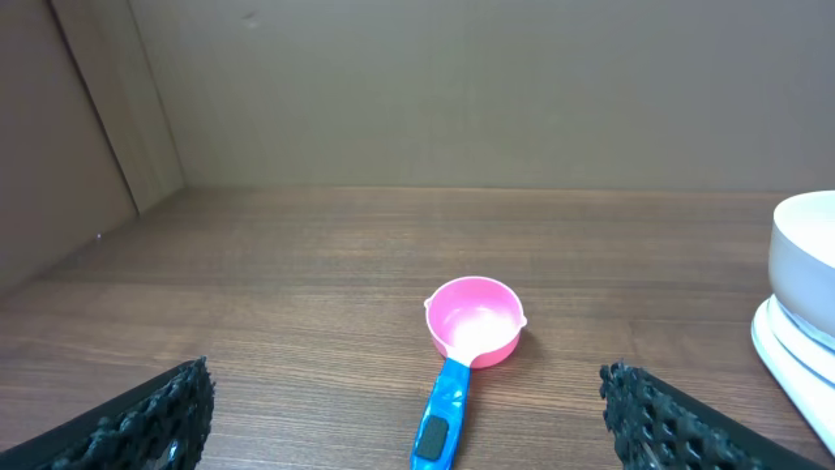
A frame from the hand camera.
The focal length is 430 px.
Find the left/right offset of the pink scoop relative to the tips of the gripper. I need it in cm. A rough figure will do.
5 right
Is the gap between the fingertips and the white bowl at (x=801, y=259) smaller than 60 centimetres? (Y/N)
Y
Would the gripper still be short of the pink scoop after advancing 40 centimetres in the direction it points? (Y/N)
N
